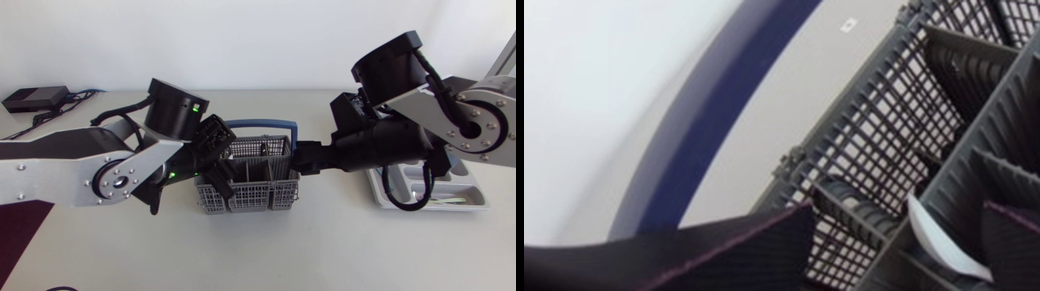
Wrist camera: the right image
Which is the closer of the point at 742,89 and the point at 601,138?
the point at 742,89

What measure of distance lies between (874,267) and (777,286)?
3.12 inches

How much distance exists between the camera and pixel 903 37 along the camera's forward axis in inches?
8.48

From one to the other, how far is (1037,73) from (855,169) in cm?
11.3

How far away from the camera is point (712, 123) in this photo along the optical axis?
99 mm

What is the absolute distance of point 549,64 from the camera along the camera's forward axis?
1.883 ft

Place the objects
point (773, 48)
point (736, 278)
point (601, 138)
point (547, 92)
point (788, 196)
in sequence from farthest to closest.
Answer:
point (601, 138), point (547, 92), point (788, 196), point (773, 48), point (736, 278)

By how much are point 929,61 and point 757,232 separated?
0.595 feet

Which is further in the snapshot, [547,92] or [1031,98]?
[547,92]

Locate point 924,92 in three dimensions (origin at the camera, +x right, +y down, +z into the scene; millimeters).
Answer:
(82, -30, 239)

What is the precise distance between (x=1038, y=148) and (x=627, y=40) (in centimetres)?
58.1

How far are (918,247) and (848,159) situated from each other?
7.7 cm

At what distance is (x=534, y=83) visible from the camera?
0.574 metres

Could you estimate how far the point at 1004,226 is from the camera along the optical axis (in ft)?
0.290

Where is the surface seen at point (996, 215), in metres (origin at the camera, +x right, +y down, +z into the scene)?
(0.050, 0.018, 0.094)

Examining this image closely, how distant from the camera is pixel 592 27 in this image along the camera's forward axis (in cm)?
58.1

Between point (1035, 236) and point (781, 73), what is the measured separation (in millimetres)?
420

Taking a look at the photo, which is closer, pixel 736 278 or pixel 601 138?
pixel 736 278

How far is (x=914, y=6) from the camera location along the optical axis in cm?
21.2

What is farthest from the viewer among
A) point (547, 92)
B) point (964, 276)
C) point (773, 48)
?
point (547, 92)

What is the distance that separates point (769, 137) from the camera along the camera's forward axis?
43.4 cm

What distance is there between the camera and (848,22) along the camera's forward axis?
1.468 ft

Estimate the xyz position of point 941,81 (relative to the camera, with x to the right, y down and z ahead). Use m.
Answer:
(0.091, -0.037, 0.235)
